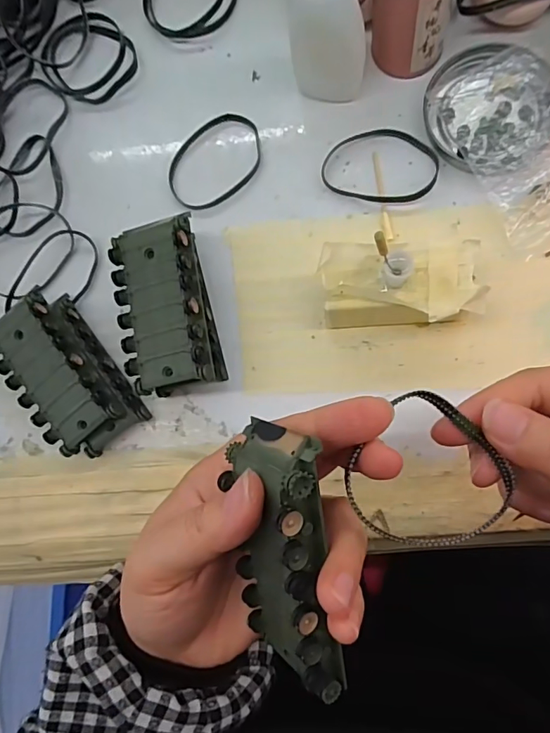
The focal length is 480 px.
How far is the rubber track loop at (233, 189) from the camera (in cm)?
30.5
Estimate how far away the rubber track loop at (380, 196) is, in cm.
29.3
